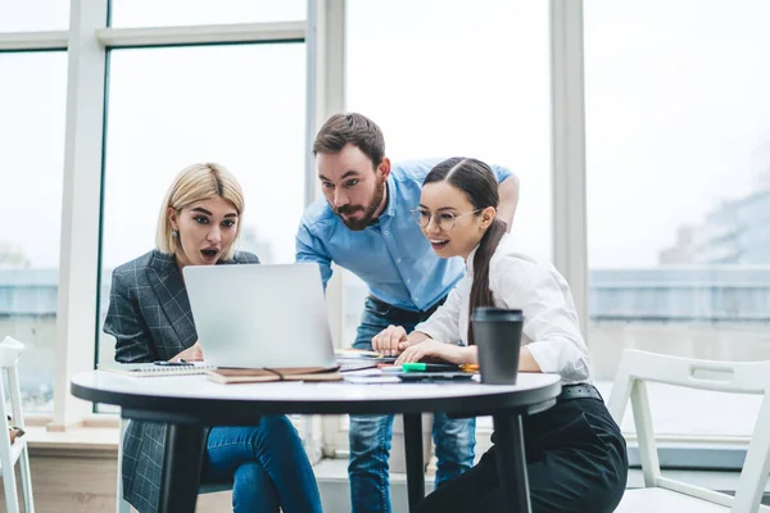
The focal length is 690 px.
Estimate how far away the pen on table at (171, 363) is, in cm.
135.4
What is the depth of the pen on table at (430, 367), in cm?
115.1
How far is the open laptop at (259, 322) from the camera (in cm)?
107.9
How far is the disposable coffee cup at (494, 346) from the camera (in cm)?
97.3
